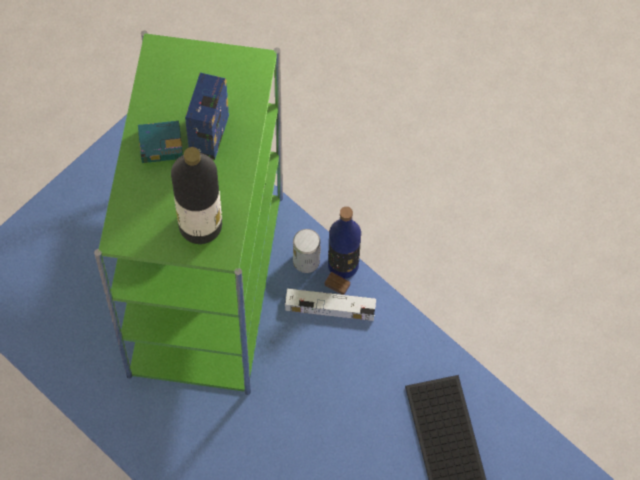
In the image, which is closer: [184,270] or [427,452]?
[184,270]

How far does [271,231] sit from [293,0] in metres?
1.55

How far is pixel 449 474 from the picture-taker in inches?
161.66

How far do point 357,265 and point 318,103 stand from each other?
135.7 centimetres

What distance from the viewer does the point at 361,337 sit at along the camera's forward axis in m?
4.26

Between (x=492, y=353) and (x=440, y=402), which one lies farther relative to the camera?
(x=492, y=353)

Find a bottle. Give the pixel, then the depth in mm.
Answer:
(344,245), 4146 mm

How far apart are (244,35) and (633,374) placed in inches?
63.75

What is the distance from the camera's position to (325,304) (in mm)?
4249

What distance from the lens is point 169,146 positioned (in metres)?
3.62

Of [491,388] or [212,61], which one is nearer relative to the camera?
[212,61]

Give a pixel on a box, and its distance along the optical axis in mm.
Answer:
(207,114), 3500 mm

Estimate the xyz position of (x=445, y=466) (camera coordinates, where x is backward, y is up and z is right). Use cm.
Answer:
(-411.4, -52.3, 29.0)

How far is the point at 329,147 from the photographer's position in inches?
216.39

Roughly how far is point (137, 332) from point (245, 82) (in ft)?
2.14

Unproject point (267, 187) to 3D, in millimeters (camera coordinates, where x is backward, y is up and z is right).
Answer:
(-4139, 122, -122)

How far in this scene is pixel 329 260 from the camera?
14.030 feet

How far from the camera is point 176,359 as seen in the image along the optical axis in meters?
4.21

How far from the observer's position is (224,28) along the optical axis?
18.587 feet
